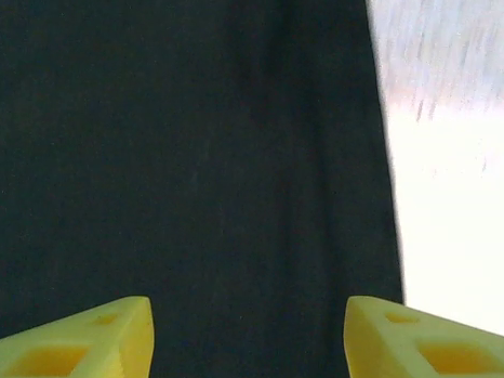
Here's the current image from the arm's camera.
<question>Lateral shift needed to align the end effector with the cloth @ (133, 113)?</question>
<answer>Roughly 2.7 in to the left for the cloth @ (133, 113).</answer>
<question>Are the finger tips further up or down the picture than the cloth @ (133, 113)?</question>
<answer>In the picture, the finger tips appear further down.</answer>
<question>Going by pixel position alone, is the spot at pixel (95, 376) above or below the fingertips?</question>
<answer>In the 2D image, the spot at pixel (95, 376) is below the fingertips.</answer>
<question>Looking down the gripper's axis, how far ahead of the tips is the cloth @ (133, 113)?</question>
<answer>6.8 in.</answer>
